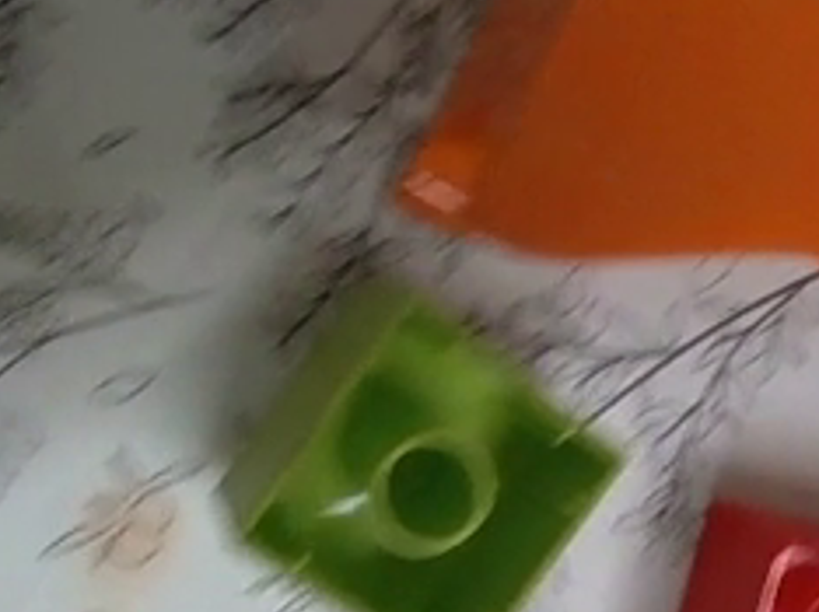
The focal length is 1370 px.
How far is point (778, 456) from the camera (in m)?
0.181
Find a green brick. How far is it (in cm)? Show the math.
Location: (414, 477)
Endpoints: (333, 598), (502, 358)
Span in pixels = sqrt((502 - 333)^2 + (598 - 358)^2) = 294 px
True span: about 3.1 cm
Depth = focal length * true span / span in pixels = 1370 * 3.1 / 294 = 14.4 cm
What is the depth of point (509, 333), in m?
0.167
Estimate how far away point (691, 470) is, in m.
0.178
